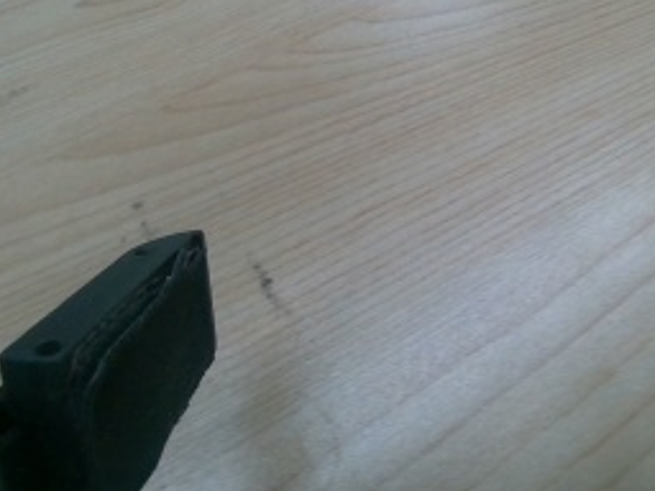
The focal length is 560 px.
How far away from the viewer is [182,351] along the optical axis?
0.09 metres

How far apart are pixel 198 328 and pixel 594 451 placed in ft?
0.28

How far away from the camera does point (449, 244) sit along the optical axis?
13.8 cm

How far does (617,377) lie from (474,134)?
0.239 feet

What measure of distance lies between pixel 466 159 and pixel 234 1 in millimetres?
95

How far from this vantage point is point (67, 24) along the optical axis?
0.607 ft

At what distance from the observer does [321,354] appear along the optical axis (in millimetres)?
131

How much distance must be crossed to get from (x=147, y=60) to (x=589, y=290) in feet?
0.47

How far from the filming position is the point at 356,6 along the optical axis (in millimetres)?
176

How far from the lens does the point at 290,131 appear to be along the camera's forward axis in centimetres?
15.8

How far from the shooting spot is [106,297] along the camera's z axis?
0.241 feet

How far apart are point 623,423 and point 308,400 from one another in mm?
69

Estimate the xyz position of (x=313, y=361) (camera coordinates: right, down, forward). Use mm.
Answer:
(-3, 27, 130)

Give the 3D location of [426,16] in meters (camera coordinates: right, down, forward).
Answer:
(0.031, -0.073, 0.171)

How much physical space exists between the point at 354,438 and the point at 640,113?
11.8 centimetres

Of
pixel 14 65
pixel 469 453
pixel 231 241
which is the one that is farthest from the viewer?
pixel 14 65

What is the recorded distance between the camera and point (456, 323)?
0.425 feet

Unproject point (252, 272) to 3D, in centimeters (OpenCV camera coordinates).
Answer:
(-1.8, 0.7, 14.1)

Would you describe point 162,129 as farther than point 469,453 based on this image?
Yes

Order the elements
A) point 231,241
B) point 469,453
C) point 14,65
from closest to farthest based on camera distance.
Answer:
point 469,453 → point 231,241 → point 14,65

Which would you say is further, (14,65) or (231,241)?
(14,65)

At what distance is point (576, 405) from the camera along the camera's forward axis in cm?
11.8
